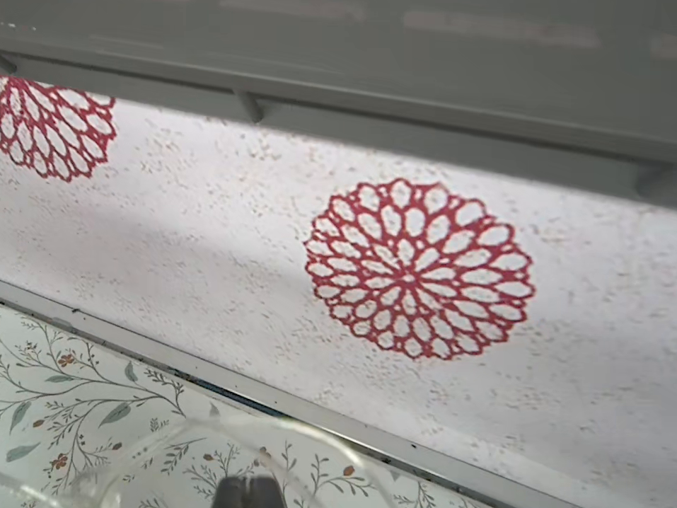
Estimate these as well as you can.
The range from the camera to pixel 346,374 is 19.0 in.
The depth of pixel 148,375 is 19.1 in.
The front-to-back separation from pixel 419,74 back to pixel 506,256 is 6.0 in.
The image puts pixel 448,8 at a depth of 8.4 in.
